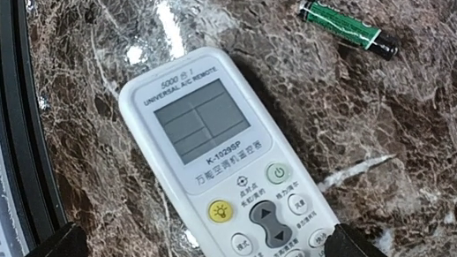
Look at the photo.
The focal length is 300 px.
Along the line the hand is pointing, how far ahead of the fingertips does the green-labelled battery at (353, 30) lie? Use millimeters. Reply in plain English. The approach-axis offset between the TCP and the green-labelled battery at (353, 30) is 43 mm.
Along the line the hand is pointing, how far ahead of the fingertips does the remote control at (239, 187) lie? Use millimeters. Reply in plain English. The approach-axis offset between the TCP and the remote control at (239, 187) is 14 mm.
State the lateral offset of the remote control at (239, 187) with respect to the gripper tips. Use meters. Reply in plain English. Measured left/right from the fingertips, the remote control at (239, 187) sits 0.011 m right.
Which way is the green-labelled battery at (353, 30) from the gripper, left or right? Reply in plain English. To grasp the green-labelled battery at (353, 30), the jaws have to slide right.
